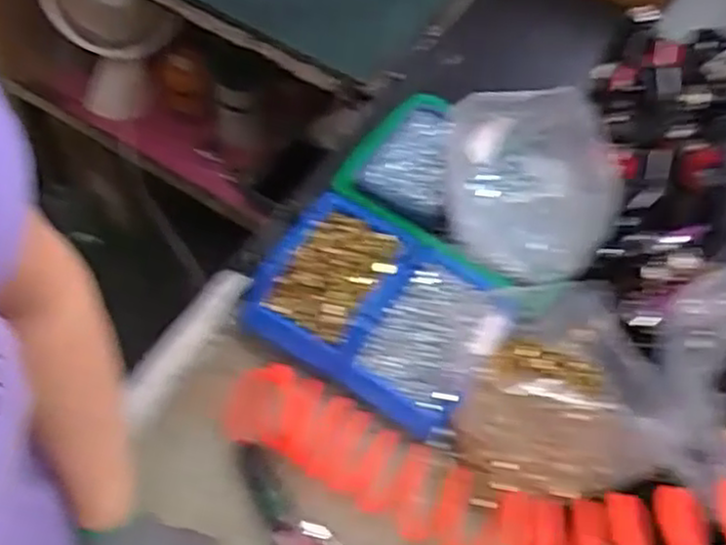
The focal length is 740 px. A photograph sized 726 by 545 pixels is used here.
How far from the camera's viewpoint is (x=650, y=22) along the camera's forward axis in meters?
0.984

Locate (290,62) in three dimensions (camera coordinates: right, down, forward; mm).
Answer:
(-93, -268, 941)

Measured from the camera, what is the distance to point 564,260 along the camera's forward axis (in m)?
0.707

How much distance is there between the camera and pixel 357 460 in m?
0.650

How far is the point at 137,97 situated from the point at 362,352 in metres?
0.870

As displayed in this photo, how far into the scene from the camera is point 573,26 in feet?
3.290

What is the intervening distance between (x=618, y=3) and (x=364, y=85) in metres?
0.407

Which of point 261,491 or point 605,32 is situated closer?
point 261,491

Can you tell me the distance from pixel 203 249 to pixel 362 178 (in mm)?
771

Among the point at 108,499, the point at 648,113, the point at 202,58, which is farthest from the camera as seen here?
the point at 202,58

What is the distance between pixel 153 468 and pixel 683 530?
0.418 m

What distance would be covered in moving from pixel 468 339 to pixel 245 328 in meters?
0.210

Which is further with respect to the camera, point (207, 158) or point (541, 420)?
point (207, 158)

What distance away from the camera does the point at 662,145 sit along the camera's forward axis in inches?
31.38

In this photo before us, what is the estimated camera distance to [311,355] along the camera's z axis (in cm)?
68.8

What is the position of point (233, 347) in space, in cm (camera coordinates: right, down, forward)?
(-12.6, 7.3, 71.9)

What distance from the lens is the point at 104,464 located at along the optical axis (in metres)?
0.473

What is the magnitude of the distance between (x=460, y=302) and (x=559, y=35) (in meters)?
0.483

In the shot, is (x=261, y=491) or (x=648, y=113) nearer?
(x=261, y=491)

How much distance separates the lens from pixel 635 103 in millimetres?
897

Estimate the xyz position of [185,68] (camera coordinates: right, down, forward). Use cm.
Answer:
(-30.2, -34.6, 125.2)

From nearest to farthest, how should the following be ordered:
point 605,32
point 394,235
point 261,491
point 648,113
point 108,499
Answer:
point 108,499 < point 261,491 < point 394,235 < point 648,113 < point 605,32

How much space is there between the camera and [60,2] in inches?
47.55
